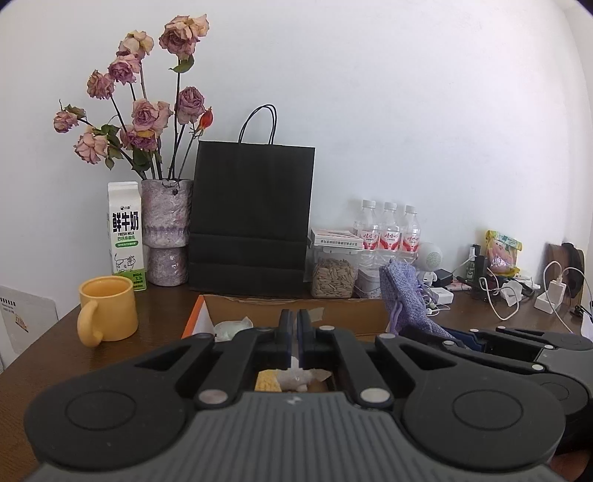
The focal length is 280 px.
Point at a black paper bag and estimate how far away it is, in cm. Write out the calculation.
Location: (252, 191)
Edge pixels: (193, 194), (309, 204)
Size in the image = sqrt((309 - 193)**2 + (204 - 194)**2) = 116 px
Actual size ~ 24.8 cm
Depth = focal length * actual size / size in the image = 280 * 24.8 / 116 = 59.9 cm
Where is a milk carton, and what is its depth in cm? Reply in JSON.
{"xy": [124, 221], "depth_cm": 48.9}
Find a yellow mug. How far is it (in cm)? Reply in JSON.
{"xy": [108, 317], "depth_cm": 32.9}
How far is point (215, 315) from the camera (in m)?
0.41
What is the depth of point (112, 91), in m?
0.43
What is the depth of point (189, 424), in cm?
4.7
